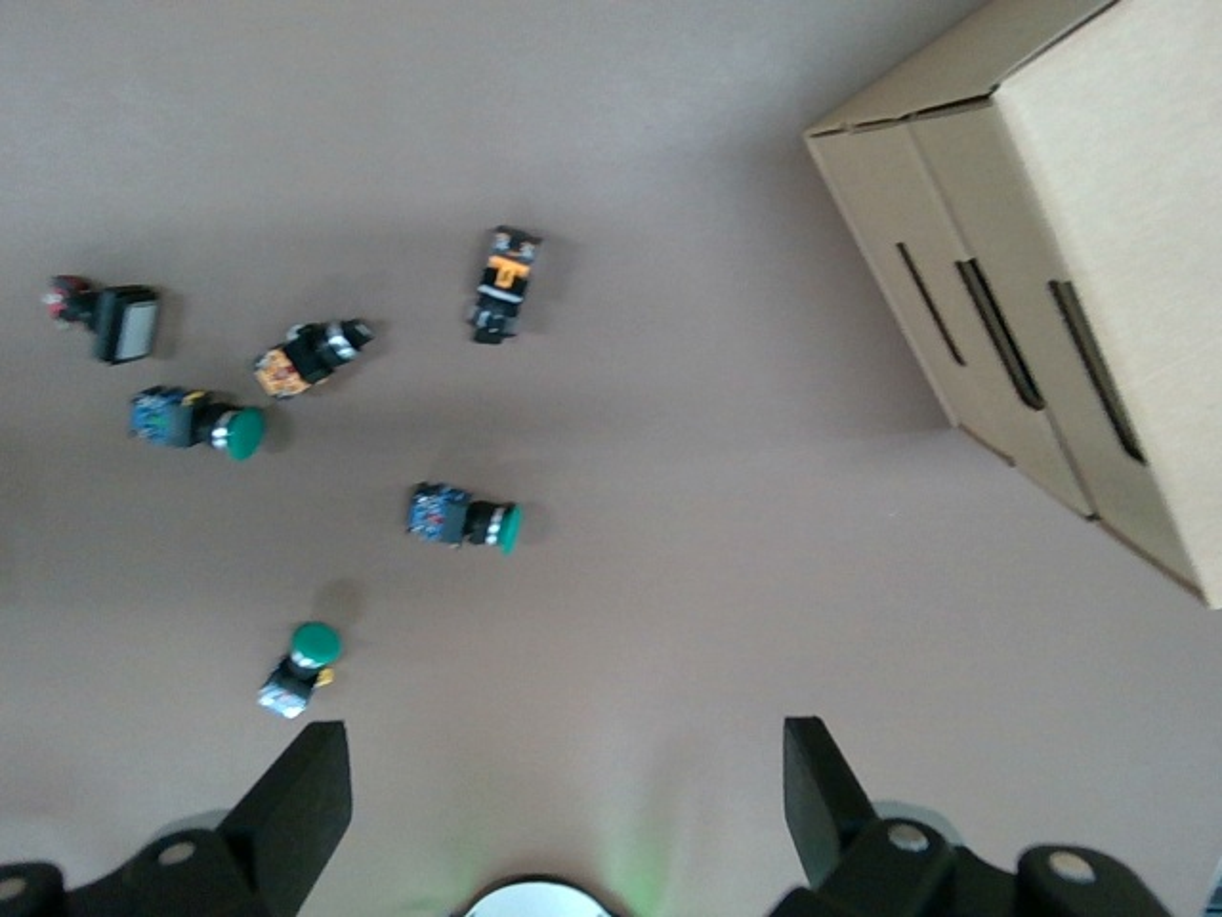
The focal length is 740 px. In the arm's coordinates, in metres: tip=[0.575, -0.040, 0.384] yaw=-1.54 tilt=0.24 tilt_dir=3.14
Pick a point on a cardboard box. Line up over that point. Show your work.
Cardboard box: pixel (1033, 161)
Spot straight below the gripper: (598, 359)
Offset right in the picture ≈ 0.156 m
Offset up in the picture ≈ 0.121 m
Picture right, in the arm's axes = (cos(yaw), sin(yaw)) = (cos(-1.54), sin(-1.54)) = (0.031, -1.000)
Picture up, in the arm's axes = (-sin(yaw), cos(yaw)) = (1.000, 0.031)
Move = offset right × picture right + offset up × picture up = 0.156 × (0.031, -1.000) + 0.121 × (1.000, 0.031) = (0.126, -0.152) m
New position = tip + move = (0.575, -0.040) + (0.126, -0.152) = (0.701, -0.192) m
Distance to move = √(0.126² + (-0.152)²) = 0.197 m
Already lined up (within 0.02 m)? 0.197 ≥ 0.02, so no
